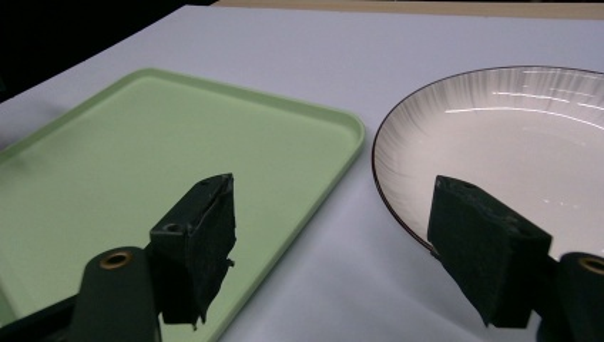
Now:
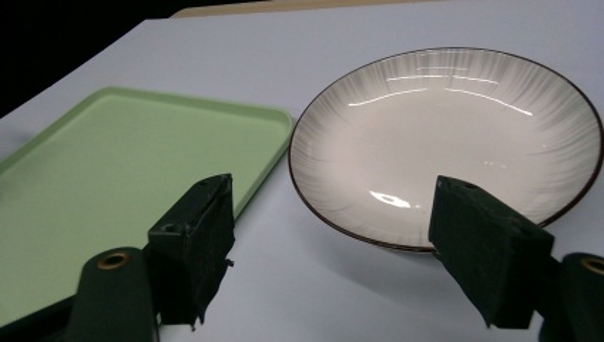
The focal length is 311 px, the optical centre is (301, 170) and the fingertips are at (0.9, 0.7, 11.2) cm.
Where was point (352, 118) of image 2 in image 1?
[432, 132]
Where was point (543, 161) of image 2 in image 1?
out of view
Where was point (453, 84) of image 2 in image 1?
[553, 107]
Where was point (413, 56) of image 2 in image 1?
[508, 72]
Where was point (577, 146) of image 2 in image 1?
out of view
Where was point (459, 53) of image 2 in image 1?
[565, 74]
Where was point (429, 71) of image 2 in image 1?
[523, 90]
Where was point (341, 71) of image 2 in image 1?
[421, 81]
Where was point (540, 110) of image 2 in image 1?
out of view
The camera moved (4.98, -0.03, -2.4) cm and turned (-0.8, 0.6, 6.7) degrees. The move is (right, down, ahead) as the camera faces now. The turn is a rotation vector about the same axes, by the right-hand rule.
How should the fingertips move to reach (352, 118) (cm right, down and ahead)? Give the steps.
In image 1: (432, 132)
Lens distortion: small
Corrected for the turn = (432, 132) rotated by (0.8, -0.6, -6.7) degrees = (423, 113)
Shift in x = 423 - 352 = 71 px
Pixels from centre = 423 - 301 = 122 px
Depth = (focal length * move right - pixels from centre * move ahead) / shift = (311 * 4.98 - 122 * (-2.4)) / 71 = (1548.78 - (-292.8)) / 71 = 1841.58 / 71 = 25.9 cm
Right of the camera = (x - centre x) * depth / focal length = (352 - 301) * 25.9 / 311 = 4.2 cm
Down from the camera = (y - centre y) * depth / focal length = (118 - 170) * 25.9 / 311 = -4.3 cm
Offset = (right, down, depth) - fingertips = (4.2, -4.3, 25.9) - (0.9, 0.7, 11.2) = (3.3, -5.0, 14.7) cm
Would closing now pinch that exact spot? no
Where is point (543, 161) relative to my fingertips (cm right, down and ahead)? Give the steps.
In image 1: out of view, so can't triangulate
Estimated depth ≈ 18.4 cm
Right of the camera ≈ 14.5 cm
Down from the camera ≈ -0.5 cm
Offset = (right, down, depth) - fingertips = (14.5, -0.5, 18.4) - (0.9, 0.7, 11.2) = (13.6, -1.2, 7.2) cm
Would closing now pinch that exact spot? no
